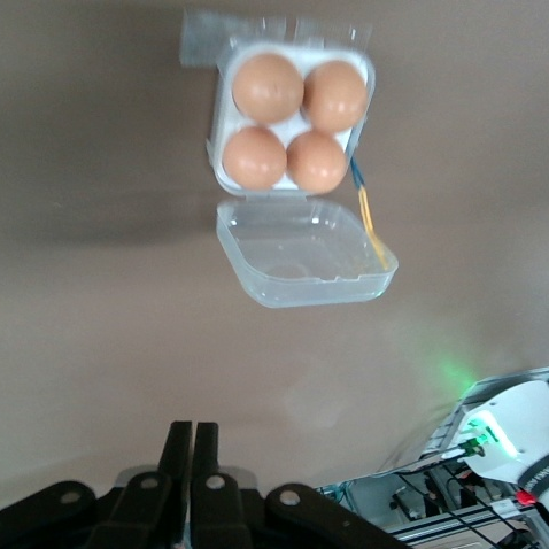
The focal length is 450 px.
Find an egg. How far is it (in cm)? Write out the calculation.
Position in the image: (267, 89)
Opposite edges: (232, 89), (303, 89)
Apparent size = 303 - 232 = 71 px
True size: about 4.3 cm
Distance from the camera = focal length * true size / apparent size = 450 * 4.3 / 71 = 27.3 cm
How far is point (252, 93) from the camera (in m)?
0.267
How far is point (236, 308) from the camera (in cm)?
44.9
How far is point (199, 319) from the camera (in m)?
0.446
